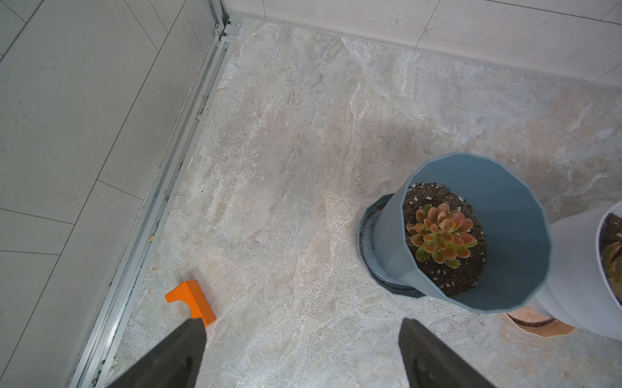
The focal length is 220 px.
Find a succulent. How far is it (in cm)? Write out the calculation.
Location: (441, 237)
Edge pixels: (422, 261), (459, 211)
Apparent span = √((459 - 422)² + (261 - 211)²) = 62 px
Actual span ≈ 6.4 cm
Distance from the camera = focal length · actual span / apparent span = 220 · 6.4 / 62 = 22.7 cm
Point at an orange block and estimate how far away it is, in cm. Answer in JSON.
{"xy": [186, 293], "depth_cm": 26.6}
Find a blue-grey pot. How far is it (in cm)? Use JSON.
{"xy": [508, 210], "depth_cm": 22.7}
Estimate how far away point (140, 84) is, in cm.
32.1
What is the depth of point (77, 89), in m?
0.25
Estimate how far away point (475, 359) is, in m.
0.28
